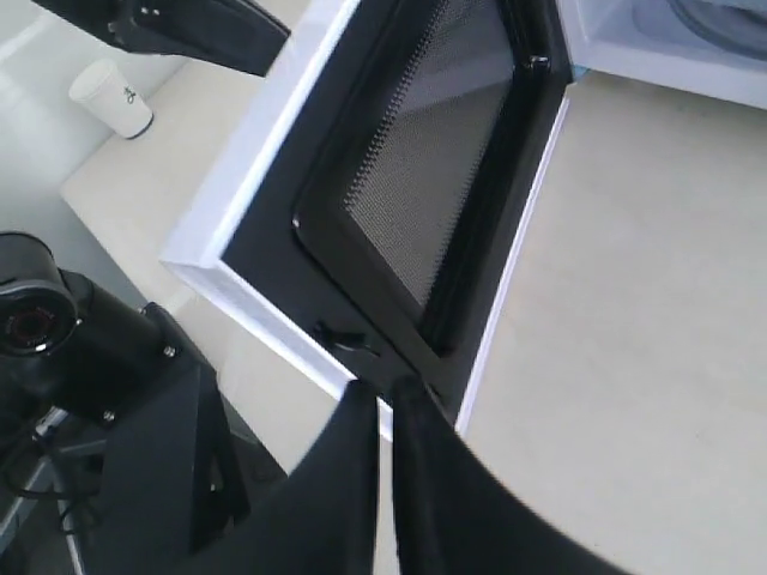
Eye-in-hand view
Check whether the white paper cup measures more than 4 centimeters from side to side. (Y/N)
Y
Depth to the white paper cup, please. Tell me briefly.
Depth: 80.9 centimeters.
